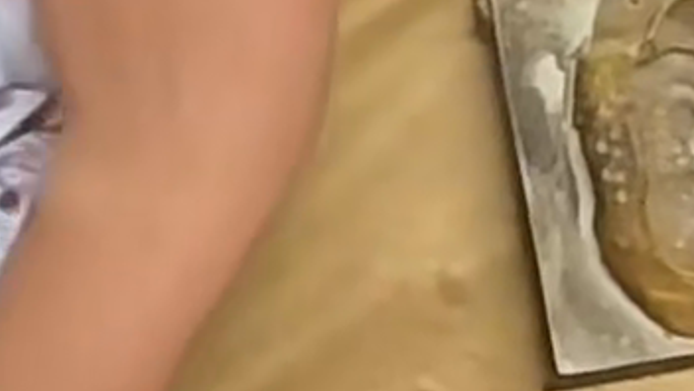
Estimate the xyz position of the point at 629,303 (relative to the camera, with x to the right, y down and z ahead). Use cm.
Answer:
(7.8, 3.0, 38.4)

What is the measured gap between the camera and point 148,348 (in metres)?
0.323

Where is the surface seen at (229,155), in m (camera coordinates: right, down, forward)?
(-0.026, -0.009, 0.320)

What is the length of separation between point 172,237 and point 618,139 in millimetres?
126

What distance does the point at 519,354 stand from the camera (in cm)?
41.4

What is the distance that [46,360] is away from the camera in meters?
0.320

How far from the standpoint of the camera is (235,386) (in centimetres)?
42.3

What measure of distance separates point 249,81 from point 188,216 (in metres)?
0.033

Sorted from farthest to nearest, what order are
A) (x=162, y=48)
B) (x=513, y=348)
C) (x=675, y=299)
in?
(x=513, y=348)
(x=675, y=299)
(x=162, y=48)

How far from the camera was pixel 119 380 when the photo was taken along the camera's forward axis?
323 mm

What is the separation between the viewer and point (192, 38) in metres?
0.316

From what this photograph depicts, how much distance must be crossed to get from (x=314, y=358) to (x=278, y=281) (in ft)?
0.085

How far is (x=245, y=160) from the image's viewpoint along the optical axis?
323mm

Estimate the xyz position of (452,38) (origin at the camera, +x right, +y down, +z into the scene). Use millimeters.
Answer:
(31, -45, 408)

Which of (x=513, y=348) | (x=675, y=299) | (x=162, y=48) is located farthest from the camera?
(x=513, y=348)

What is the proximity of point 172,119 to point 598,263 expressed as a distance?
13.2 centimetres

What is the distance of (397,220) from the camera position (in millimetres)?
416

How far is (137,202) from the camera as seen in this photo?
0.317 metres

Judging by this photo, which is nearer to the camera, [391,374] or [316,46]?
[316,46]

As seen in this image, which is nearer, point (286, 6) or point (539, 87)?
point (286, 6)

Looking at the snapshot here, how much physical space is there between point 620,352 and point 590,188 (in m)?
0.047

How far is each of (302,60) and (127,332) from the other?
0.073 m
